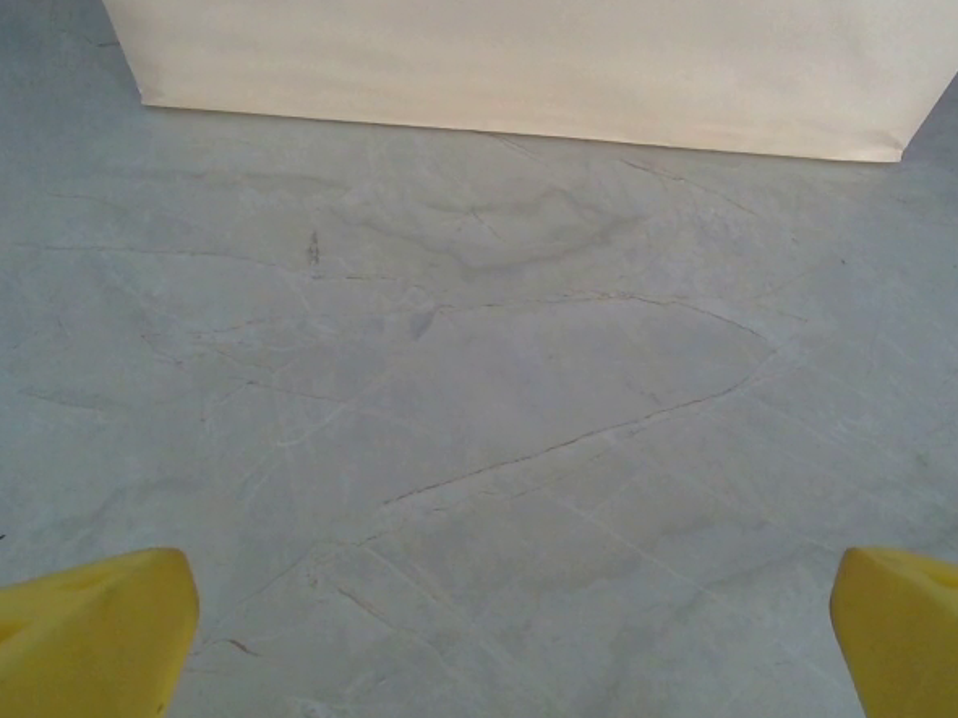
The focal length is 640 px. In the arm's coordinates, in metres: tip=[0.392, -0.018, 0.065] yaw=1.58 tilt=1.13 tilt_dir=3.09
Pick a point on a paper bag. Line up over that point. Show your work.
Paper bag: at (811, 55)
Going straight down, the gripper lands at: (485, 660)
Gap right in the picture ≈ 0.101 m
Gap up in the picture ≈ 0.171 m
Picture right, in the arm's axes = (cos(yaw), sin(yaw)) = (cos(1.58), sin(1.58)) = (-0.009, 1.000)
Picture up, in the arm's axes = (-sin(yaw), cos(yaw)) = (-1.000, -0.009)
Move = gap right · picture right + gap up · picture up = 0.101 · (-0.009, 1.000) + 0.171 · (-1.000, -0.009) = (-0.172, 0.099) m
Goal = tip + move = (0.392, -0.018) + (-0.172, 0.099) = (0.220, 0.081) m
Length of the move = √((-0.172)² + 0.099²) = 0.198 m
Lined up before moving (within 0.02 m)? 0.198 ≥ 0.02, so no
